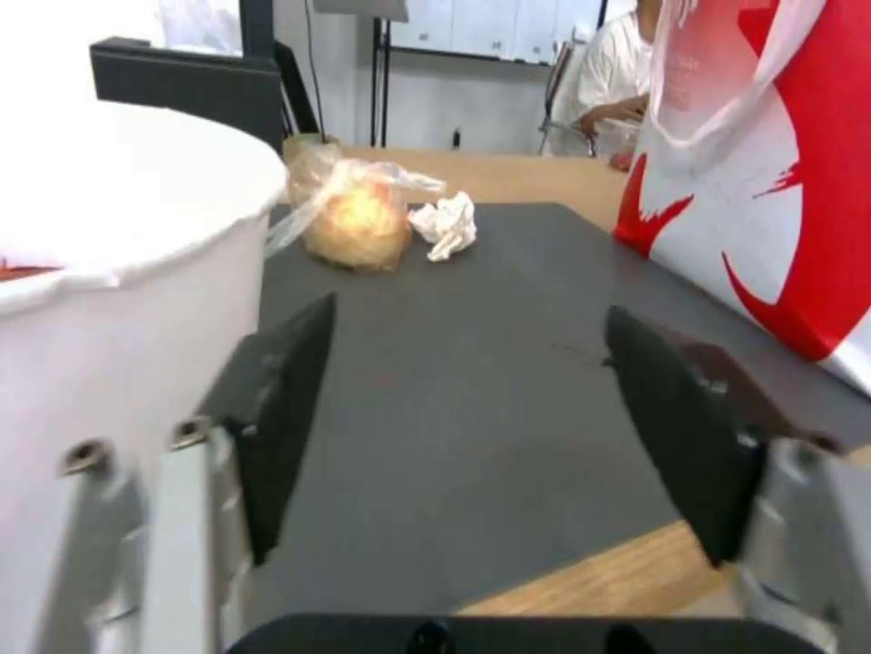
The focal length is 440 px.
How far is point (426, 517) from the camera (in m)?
0.199
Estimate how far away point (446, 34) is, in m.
2.759
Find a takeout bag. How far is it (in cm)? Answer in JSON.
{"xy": [772, 181], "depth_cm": 33.2}
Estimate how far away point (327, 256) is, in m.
0.366
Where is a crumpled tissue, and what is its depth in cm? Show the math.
Location: (446, 225)
Opposite edges: (423, 237), (474, 213)
Size in pixels = √((474 − 423)² + (237 − 213)²) = 56 px
Physical size ≈ 5.4 cm
Depth = focal length × physical size / size in pixels = 440 × 5.4 / 56 = 42.4 cm
